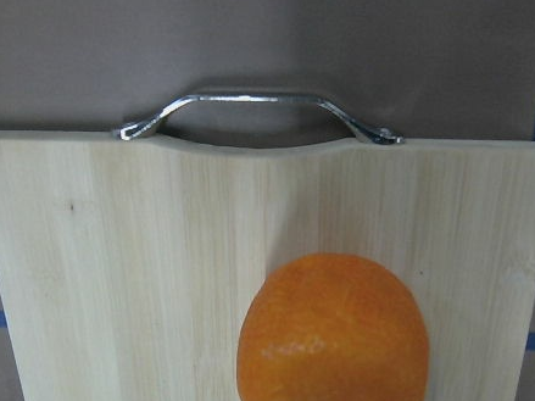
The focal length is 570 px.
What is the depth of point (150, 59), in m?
0.23
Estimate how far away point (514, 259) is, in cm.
23.0
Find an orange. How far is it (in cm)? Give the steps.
Location: (332, 366)
Edges: (238, 358), (428, 358)
Size in the image = 428 - 238 = 190 px
Real size ≈ 6.7 cm
Depth = focal length · real size / size in the image = 570 · 6.7 / 190 = 20.1 cm
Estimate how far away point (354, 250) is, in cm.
23.7
